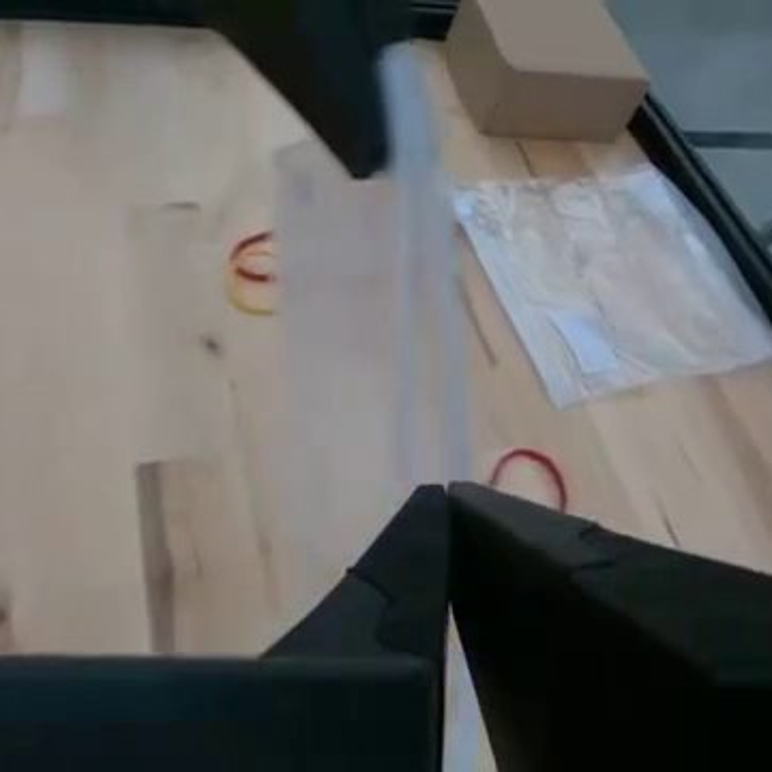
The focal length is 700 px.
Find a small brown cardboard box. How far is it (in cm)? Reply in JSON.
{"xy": [550, 76], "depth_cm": 44.0}
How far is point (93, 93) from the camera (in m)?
0.415
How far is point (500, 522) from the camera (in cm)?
8.5
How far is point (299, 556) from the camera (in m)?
0.282
